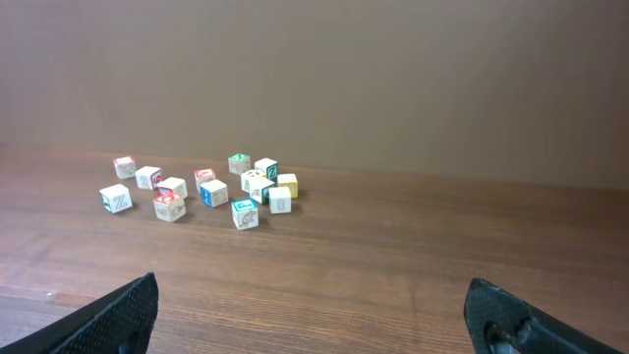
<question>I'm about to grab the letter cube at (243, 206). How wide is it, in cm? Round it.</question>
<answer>3 centimetres</answer>
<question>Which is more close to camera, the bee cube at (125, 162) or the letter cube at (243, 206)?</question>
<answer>the letter cube</answer>
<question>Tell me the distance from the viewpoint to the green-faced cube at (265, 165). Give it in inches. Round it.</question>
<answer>22 inches</answer>
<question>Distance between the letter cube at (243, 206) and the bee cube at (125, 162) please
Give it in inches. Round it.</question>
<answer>11 inches</answer>
